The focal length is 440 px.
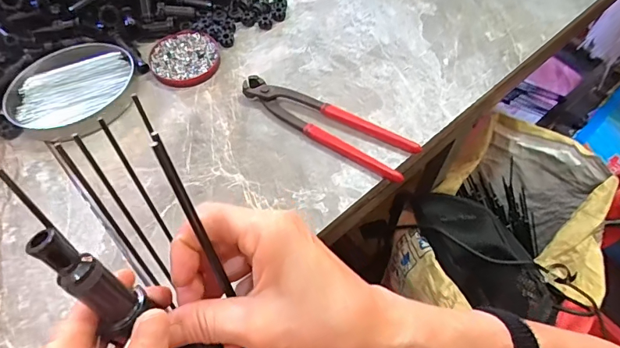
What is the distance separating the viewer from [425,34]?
1.785ft

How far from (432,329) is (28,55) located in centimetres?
50.4

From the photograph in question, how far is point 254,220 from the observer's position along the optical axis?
226 mm

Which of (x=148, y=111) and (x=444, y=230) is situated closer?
(x=148, y=111)

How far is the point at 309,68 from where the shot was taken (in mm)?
515

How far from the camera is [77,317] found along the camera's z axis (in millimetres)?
211

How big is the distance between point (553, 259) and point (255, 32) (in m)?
0.53

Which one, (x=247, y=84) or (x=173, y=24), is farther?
(x=173, y=24)

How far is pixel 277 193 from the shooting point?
0.42 m

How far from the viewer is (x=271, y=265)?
222 mm

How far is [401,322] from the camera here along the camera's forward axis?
0.768 ft

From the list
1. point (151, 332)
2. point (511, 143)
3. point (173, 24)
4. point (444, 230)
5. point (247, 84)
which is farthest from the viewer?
point (511, 143)

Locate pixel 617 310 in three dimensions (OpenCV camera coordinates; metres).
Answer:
(0.768, 0.341, 1.087)

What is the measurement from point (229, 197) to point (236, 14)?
0.26 meters

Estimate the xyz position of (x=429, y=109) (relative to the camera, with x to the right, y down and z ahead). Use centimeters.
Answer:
(13.2, -7.1, 47.9)

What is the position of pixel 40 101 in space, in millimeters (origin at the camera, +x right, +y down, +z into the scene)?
(-293, -79, 473)

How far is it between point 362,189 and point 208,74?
0.741ft

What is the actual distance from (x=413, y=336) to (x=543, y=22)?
1.579ft

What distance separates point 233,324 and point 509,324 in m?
0.17

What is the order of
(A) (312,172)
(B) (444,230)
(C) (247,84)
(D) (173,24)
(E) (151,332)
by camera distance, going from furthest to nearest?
(B) (444,230) → (D) (173,24) → (C) (247,84) → (A) (312,172) → (E) (151,332)

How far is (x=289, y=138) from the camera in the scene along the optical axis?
0.46 m

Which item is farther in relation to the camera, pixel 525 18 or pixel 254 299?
pixel 525 18

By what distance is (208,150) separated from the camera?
45.3cm
